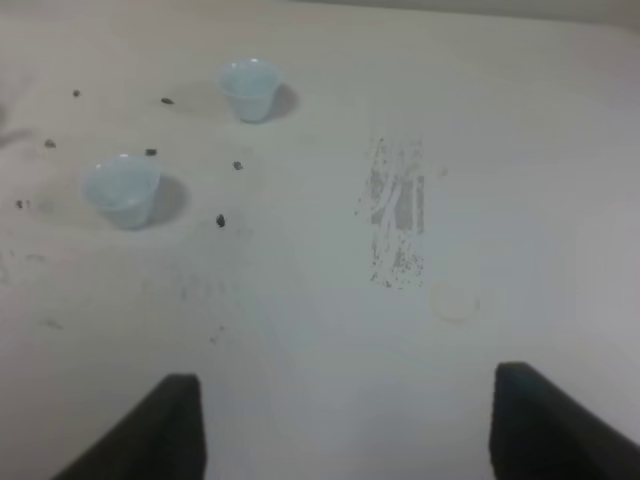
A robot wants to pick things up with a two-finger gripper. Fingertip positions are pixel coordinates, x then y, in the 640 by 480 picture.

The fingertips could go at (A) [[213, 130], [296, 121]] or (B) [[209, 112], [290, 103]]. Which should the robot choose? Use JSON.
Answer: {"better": "B", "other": "slips"}

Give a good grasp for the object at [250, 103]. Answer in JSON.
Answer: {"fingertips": [[207, 99], [291, 97]]}

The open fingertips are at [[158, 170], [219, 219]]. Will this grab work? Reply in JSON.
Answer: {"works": false, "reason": "slips"}

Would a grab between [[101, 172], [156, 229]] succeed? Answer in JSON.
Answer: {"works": true}

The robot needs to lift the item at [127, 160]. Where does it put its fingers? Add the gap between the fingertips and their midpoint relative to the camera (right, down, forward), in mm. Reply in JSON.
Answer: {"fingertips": [[70, 213], [170, 227]], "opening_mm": 85, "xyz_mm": [-168, -2, 424]}

